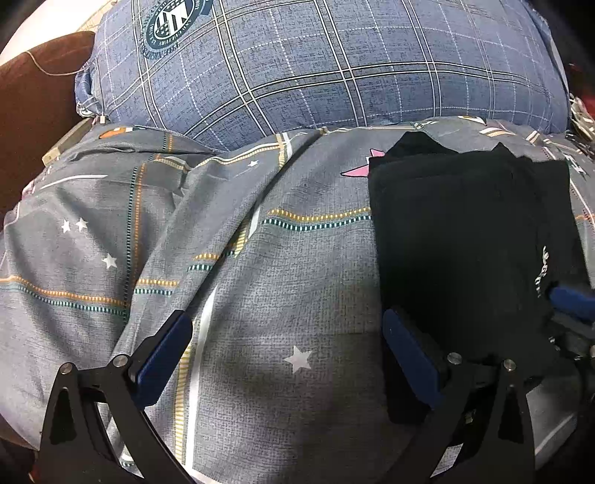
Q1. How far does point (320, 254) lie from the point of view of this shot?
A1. 0.161m.

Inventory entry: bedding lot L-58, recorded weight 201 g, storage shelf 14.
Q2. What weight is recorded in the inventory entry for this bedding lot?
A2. 201 g

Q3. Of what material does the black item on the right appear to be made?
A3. Fabric

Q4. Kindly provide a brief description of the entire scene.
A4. A grey cover patterned with white stars and coloured stripes is spread out, with a blue plaid pillow lying at its far end. A folded black cloth item rests on the right side of the cover. Dark gripper fingers with blue pads extend into view from the lower part of the photograph.

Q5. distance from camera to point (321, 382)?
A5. Somewhere near 0.111m.

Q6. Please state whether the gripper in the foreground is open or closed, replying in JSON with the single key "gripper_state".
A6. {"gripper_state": "open"}

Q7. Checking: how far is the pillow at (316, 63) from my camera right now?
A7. The depth is 0.256m.

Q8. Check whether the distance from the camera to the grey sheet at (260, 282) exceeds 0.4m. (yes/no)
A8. No

